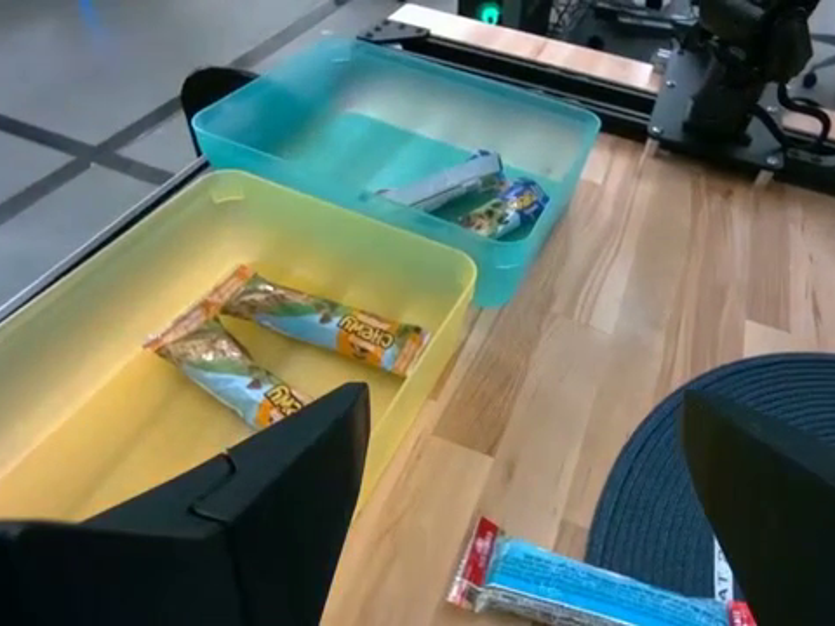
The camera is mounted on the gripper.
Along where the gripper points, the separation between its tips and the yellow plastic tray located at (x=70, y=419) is 17 centimetres.
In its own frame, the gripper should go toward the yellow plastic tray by 24 centimetres left and 10 centimetres down.
